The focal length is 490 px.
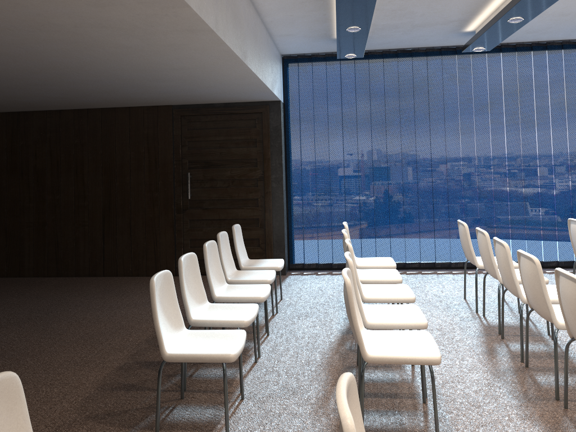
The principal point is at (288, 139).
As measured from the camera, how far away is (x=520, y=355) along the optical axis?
377cm

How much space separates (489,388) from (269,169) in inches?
164

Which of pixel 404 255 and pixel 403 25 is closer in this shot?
pixel 403 25

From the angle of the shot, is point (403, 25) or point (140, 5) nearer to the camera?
point (140, 5)

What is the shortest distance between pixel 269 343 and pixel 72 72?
303 centimetres

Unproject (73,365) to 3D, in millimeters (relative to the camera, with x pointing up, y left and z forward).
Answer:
(-1811, 1719, 3959)

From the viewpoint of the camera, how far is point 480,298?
215 inches

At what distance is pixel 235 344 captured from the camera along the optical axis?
10.00 feet

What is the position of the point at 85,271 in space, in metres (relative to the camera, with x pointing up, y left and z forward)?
(-1.92, 2.95, 7.17)

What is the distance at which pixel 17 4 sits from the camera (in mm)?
2640

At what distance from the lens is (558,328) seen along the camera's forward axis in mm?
3221

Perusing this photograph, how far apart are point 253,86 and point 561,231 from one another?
183 inches

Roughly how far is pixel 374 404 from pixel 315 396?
0.39 metres

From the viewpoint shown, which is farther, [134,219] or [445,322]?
[134,219]

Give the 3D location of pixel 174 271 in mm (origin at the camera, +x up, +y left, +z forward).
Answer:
(-1885, 1618, 7035)

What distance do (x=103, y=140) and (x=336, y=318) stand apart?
4.31 meters

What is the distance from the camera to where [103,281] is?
270 inches

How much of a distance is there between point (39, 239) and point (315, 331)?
4.76 metres

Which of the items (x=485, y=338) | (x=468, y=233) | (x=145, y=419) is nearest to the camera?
(x=145, y=419)

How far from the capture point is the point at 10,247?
24.0 ft

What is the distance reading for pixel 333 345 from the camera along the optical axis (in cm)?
423

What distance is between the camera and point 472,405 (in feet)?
10.2

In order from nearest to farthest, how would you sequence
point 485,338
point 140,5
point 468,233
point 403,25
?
point 140,5
point 485,338
point 468,233
point 403,25
